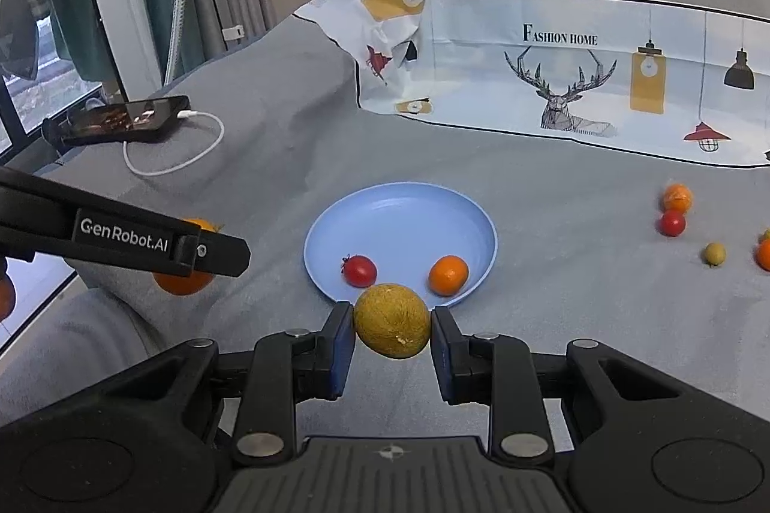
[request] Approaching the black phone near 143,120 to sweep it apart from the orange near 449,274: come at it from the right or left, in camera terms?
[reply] right
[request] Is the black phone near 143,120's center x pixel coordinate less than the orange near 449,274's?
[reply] yes
